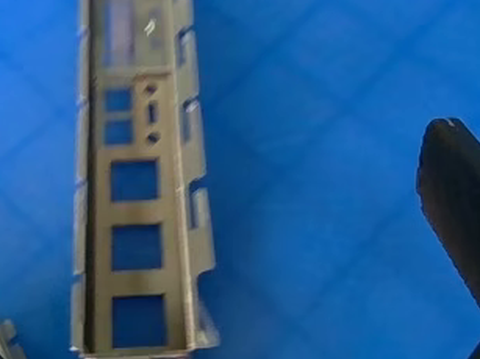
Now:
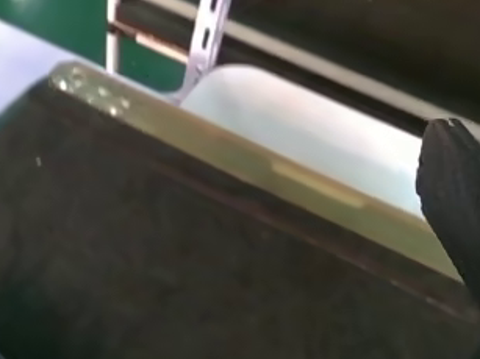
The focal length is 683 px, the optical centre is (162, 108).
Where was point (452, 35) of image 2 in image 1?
out of view
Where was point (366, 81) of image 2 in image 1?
out of view
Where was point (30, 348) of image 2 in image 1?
out of view
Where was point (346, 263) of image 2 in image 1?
out of view
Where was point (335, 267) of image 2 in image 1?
out of view
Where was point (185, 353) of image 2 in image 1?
out of view
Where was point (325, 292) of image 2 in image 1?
out of view
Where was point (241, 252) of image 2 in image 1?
out of view
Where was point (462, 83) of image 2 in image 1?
out of view
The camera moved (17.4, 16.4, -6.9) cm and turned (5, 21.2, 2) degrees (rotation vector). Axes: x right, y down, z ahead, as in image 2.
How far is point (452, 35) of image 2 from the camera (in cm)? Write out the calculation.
Match in image 1: out of view, so can't triangulate
Depth by eye ≈ 153.7 cm
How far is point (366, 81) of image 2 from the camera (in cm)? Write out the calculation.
Match in image 1: out of view, so can't triangulate
Depth by eye ≈ 135.6 cm
